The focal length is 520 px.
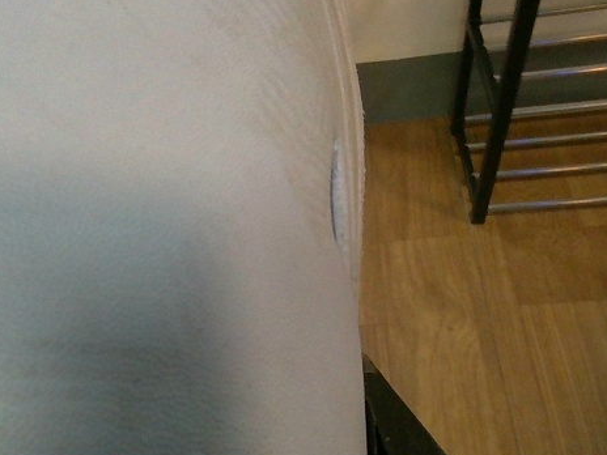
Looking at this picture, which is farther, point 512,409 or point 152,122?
point 512,409

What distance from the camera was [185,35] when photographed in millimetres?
67

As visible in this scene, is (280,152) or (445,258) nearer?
(280,152)

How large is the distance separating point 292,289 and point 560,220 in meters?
0.716

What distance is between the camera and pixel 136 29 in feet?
0.213

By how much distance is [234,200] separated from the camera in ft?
0.206

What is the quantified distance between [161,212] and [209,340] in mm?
16

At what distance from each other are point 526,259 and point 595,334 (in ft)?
0.387

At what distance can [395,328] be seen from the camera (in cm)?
62.7

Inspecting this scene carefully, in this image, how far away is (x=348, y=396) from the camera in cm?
7.1

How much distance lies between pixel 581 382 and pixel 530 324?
8.1cm

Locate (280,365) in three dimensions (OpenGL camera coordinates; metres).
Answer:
(-0.003, -0.017, -0.063)

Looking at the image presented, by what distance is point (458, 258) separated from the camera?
67.7 centimetres

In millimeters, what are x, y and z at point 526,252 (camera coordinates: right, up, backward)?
(284, -33, -673)

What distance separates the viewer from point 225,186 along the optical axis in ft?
0.205

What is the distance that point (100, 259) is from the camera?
0.058 metres

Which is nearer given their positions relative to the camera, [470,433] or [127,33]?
[127,33]
